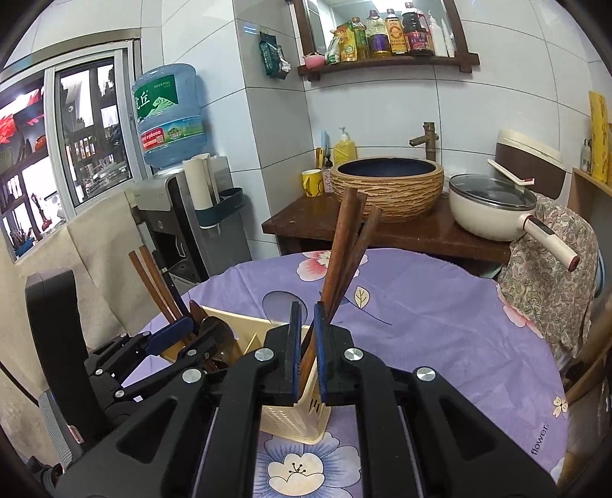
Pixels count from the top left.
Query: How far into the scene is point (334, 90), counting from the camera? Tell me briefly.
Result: 87.0cm, roughly.
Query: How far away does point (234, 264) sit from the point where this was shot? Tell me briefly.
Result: Close to 95.1cm.
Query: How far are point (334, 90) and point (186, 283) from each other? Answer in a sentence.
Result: My estimate is 104.1cm.
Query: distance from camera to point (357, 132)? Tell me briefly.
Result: About 93.0cm.
